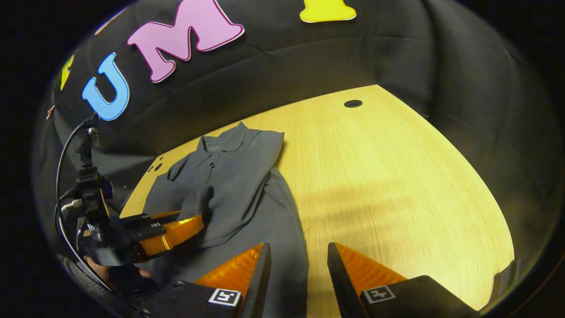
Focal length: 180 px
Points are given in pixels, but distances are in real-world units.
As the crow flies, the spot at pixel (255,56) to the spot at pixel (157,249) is 561 mm.
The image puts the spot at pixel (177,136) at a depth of 694 mm.
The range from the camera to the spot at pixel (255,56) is 447 mm.
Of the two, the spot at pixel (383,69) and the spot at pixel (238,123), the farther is the spot at pixel (238,123).
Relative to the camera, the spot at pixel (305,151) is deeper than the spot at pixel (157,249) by 204 mm.
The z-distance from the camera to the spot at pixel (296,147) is 394 mm.
